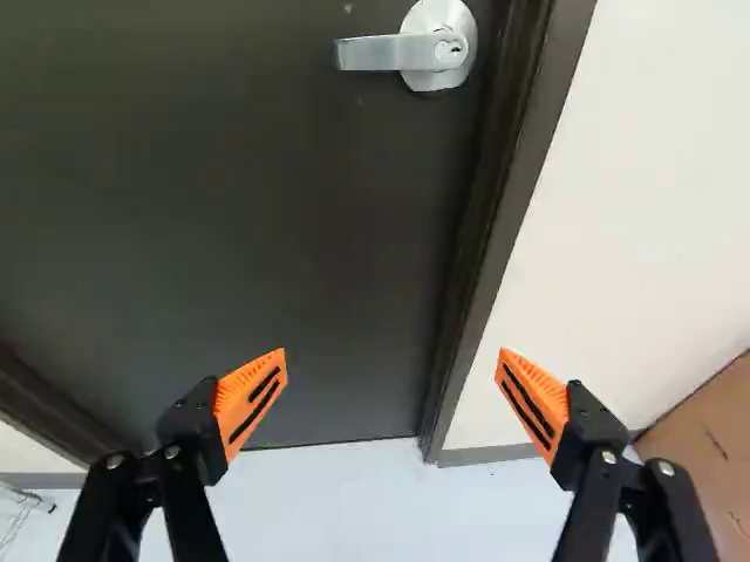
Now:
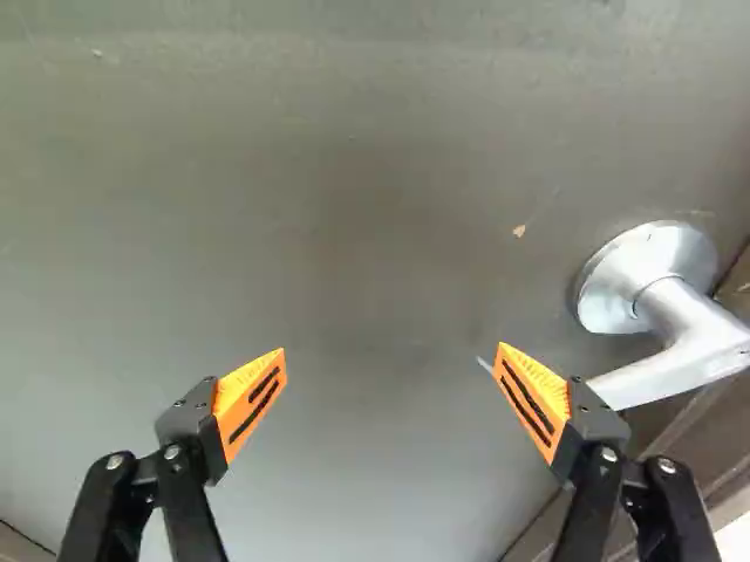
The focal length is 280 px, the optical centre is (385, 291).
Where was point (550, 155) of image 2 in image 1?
out of view
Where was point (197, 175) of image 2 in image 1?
out of view
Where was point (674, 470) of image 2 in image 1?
on the gripper
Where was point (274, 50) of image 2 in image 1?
out of view
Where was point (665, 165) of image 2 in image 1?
out of view
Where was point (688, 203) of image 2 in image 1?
out of view
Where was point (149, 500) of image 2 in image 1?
on the gripper
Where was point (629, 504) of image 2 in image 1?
on the gripper
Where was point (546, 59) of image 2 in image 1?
out of view
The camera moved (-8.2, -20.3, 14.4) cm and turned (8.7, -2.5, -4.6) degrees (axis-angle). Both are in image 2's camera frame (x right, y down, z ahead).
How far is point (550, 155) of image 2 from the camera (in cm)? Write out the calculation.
In image 1: out of view, so can't triangulate
Depth by eye ≈ 14.5 cm
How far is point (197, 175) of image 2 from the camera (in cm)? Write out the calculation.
In image 1: out of view, so can't triangulate
Depth by eye ≈ 15.1 cm
